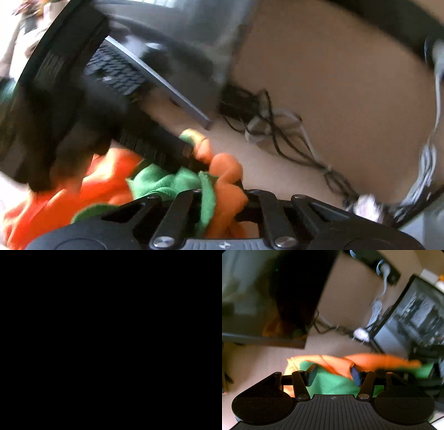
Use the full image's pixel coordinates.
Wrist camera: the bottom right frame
The longest visible dimension of the white plug at (360, 333) is 7.4 cm.
The range from the camera to the white plug at (360, 333) is 44.3 cm.
